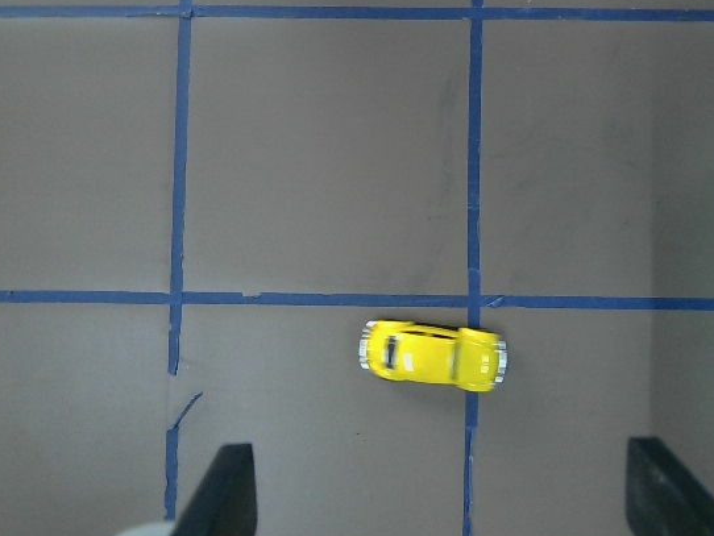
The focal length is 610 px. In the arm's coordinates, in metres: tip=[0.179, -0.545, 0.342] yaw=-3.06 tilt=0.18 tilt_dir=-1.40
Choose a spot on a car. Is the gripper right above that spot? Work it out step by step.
Car: pixel (402, 350)
Going straight down, the gripper lands at: (416, 342)
Error right in the picture ~ -0.011 m
Error up in the picture ~ -0.007 m
Picture right, in the arm's axes = (cos(yaw), sin(yaw)) = (cos(-3.06), sin(-3.06)) = (-0.997, -0.082)
Picture up, in the arm's axes = (-sin(yaw), cos(yaw)) = (0.082, -0.997)
Move = error right * picture right + error up * picture up = -0.011 * (-0.997, -0.082) + (-0.007) * (0.082, -0.997) = (0.010, 0.008) m
New position = tip + move = (0.179, -0.545) + (0.010, 0.008) = (0.189, -0.537) m
Length of the move = sqrt(0.010**2 + 0.008**2) = 0.013 m
Lined up (within 0.02 m)? 0.013 < 0.02, so yes
